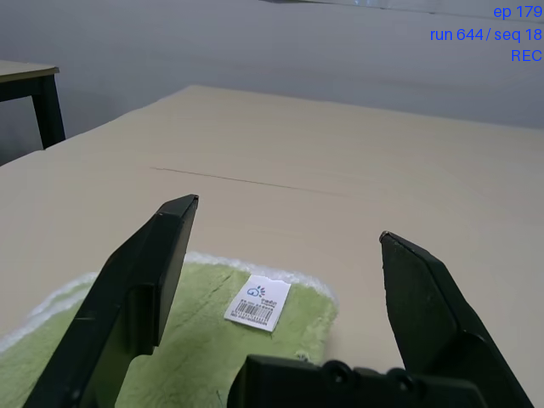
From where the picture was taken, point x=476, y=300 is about 10.4 inches away.
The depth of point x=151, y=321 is 3.3 inches.
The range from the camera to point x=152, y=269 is 3.3 inches.
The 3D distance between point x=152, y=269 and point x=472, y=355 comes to 3.1 inches.
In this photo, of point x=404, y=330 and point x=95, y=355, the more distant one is point x=404, y=330.
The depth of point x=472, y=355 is 3.1 inches.
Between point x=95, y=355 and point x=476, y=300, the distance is 11.2 inches.
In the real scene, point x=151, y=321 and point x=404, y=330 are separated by 2.9 inches, point to point.
